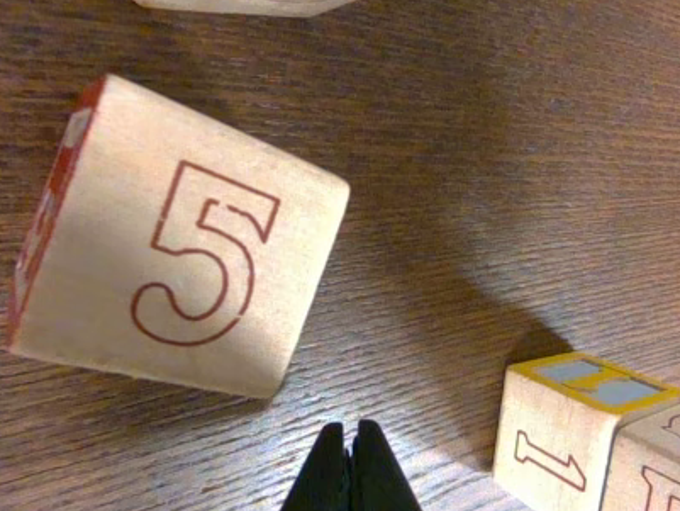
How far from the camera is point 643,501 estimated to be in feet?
0.346

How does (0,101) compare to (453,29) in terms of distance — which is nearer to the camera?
(0,101)

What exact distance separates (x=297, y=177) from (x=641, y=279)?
134mm

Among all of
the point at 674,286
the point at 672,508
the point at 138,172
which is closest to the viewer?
the point at 138,172

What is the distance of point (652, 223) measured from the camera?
156mm

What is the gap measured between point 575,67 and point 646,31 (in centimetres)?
2.9

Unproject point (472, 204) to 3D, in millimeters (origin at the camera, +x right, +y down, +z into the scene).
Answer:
(29, -11, 121)

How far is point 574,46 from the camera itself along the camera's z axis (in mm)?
128

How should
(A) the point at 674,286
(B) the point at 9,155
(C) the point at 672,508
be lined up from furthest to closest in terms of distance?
(A) the point at 674,286, (C) the point at 672,508, (B) the point at 9,155

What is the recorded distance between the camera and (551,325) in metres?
0.142

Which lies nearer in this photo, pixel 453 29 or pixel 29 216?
pixel 29 216

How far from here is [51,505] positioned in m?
0.088

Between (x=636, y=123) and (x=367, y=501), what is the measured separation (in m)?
0.128

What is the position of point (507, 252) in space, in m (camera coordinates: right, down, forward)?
(0.040, -0.001, 0.129)

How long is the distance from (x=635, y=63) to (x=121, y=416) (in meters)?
0.145

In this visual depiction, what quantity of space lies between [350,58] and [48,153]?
5.3cm

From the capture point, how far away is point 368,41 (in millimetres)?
101

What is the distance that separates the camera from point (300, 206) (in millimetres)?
66

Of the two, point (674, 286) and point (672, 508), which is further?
point (674, 286)

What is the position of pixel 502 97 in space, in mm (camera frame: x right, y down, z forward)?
(36, -35, 120)

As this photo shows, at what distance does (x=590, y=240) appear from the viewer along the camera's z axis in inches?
5.67

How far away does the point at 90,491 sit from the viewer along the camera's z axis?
0.299 ft

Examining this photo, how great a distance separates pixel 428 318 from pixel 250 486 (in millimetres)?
50
